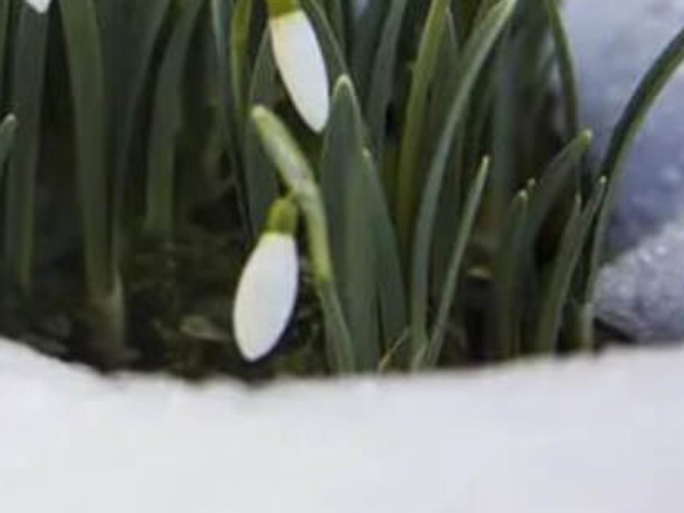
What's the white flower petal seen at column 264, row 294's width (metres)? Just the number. 0.009
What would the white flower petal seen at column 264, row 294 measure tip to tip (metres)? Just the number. 0.019
